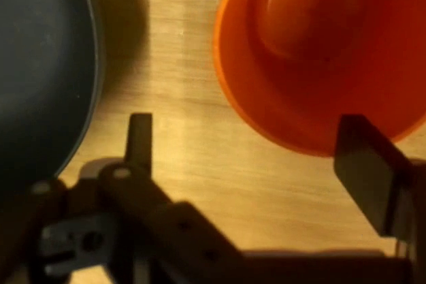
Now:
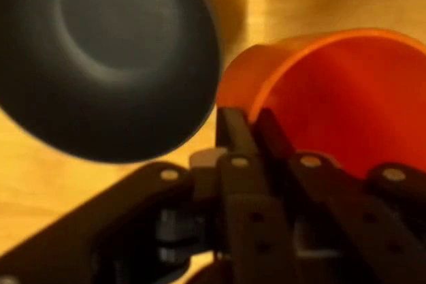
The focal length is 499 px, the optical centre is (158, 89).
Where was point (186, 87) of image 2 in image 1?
[66, 112]
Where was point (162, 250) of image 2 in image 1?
on the gripper
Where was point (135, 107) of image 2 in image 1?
[3, 144]
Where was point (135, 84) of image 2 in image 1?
[8, 114]
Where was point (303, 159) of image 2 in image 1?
on the gripper
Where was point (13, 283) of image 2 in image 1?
on the gripper
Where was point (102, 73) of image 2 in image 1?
out of view
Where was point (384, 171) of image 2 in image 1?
on the gripper
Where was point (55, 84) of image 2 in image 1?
out of view
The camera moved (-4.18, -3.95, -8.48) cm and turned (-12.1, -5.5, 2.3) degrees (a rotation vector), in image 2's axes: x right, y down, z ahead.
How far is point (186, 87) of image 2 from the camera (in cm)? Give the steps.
Same point in image 1: (66, 112)
Lens distortion: small
With the camera's turn undone = (66, 112) rotated by (12.1, 5.5, -2.3) degrees = (113, 9)
Disparity in y = 9 - 87 = -78 px
Pixels from centre = 9 - 89 = -80 px
Depth = (focal length * move down - pixels from centre * move ahead) / disparity = (499 * (-3.95) - (-80) * (-8.48)) / (-78) = (-1971.05 - 678.4) / (-78) = -2649.45 / (-78) = 34.0 cm
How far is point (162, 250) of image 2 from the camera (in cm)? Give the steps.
Same point in image 1: it moves with the camera, so can't triangulate
Depth: about 12.3 cm
